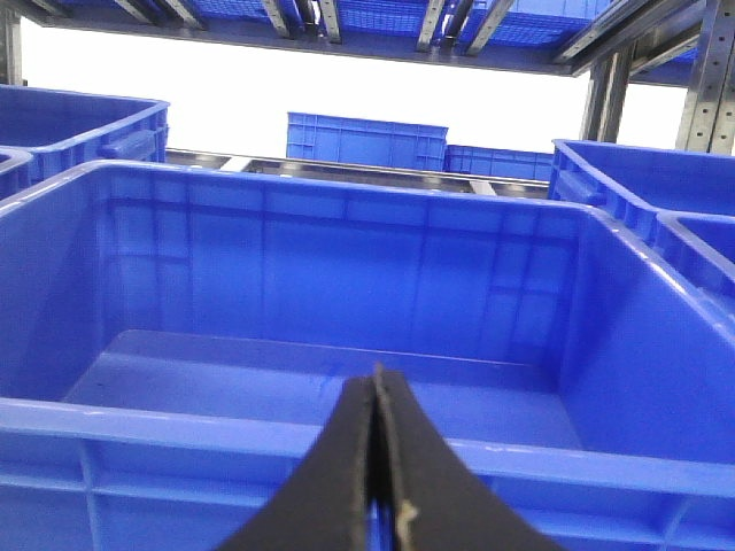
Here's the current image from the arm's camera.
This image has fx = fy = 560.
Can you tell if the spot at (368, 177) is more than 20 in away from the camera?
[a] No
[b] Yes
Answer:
b
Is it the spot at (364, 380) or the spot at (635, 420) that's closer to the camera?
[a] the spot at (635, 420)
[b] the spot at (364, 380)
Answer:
b
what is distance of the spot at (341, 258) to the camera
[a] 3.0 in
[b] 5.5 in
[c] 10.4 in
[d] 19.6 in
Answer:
d
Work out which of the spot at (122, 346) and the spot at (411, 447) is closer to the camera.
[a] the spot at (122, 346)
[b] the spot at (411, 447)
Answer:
b
